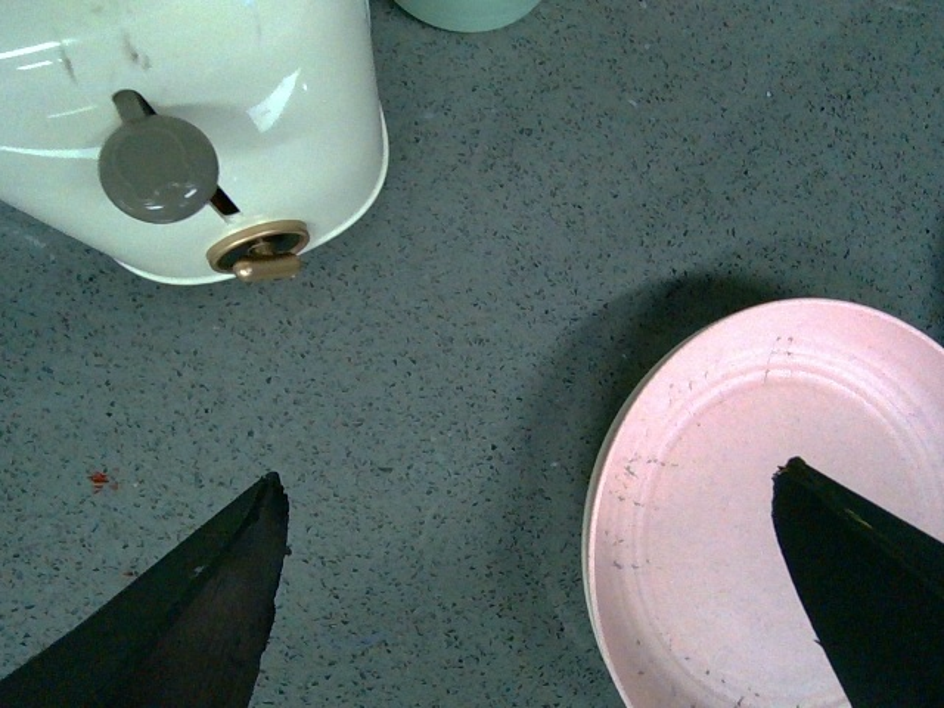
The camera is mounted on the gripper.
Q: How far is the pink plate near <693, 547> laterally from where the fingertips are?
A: Right: 9.5cm
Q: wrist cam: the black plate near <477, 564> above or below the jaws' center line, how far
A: Black plate not visible
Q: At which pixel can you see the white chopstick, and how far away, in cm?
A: White chopstick not visible
